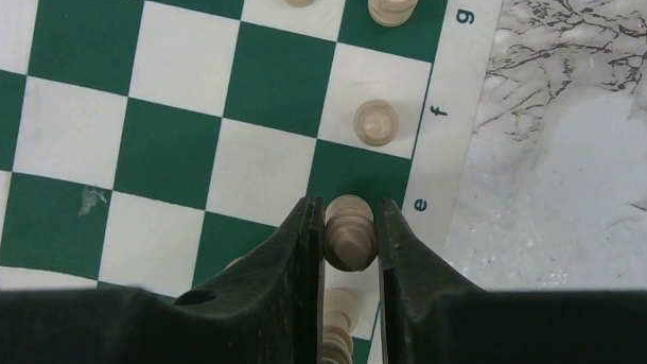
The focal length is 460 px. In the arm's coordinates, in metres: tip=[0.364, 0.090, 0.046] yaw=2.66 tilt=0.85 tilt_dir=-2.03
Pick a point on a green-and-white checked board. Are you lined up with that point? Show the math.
Green-and-white checked board: at (139, 97)
Where the gripper would land if lowered vertically: (356, 197)
Gap right in the picture ≈ -0.082 m
Gap up in the picture ≈ 0.038 m
Picture right, in the arm's axes = (cos(yaw), sin(yaw)) = (cos(2.66), sin(2.66)) = (-0.886, 0.463)
Picture up, in the arm's axes = (-sin(yaw), cos(yaw)) = (-0.463, -0.886)
Move = gap right × picture right + gap up × picture up = -0.082 × (-0.886, 0.463) + 0.038 × (-0.463, -0.886) = (0.055, -0.072) m
New position = tip + move = (0.364, 0.090) + (0.055, -0.072) = (0.419, 0.018) m
Distance to move = √(0.055² + (-0.072)²) = 0.091 m
Lined up (within 0.02 m)? 0.091 ≥ 0.02, so no
